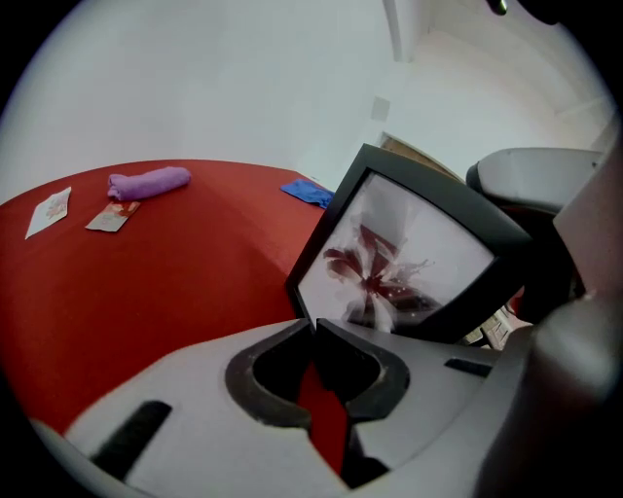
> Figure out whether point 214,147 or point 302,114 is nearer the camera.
point 214,147
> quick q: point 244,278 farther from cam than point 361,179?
yes
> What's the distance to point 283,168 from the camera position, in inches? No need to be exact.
29 inches
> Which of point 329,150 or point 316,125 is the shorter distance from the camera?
point 316,125
